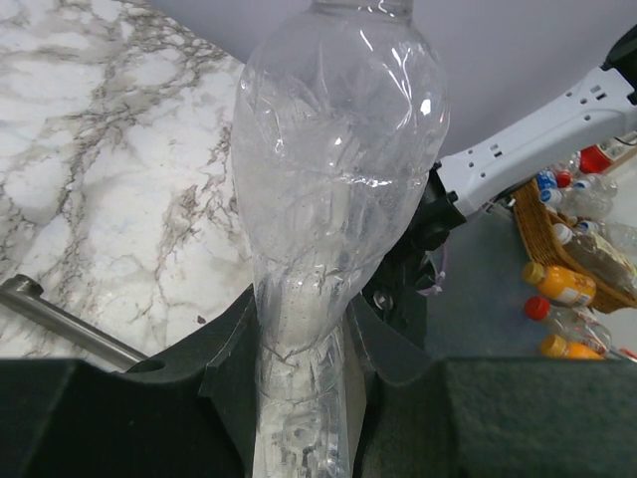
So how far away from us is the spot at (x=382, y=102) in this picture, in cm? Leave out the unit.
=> 9.7
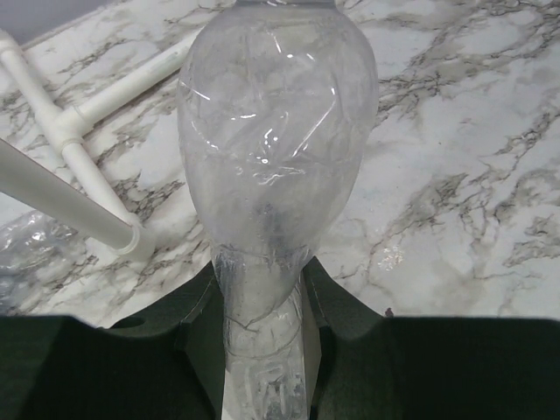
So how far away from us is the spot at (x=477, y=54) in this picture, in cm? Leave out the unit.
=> 41.6
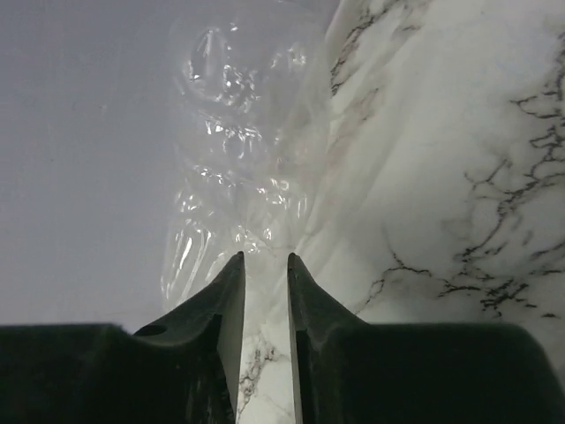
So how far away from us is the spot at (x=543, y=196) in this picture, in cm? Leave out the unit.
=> 9.3
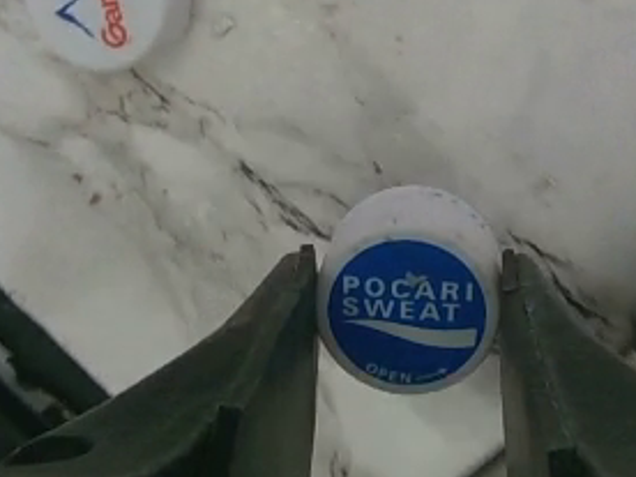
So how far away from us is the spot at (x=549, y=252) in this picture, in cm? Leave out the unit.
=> 19.1
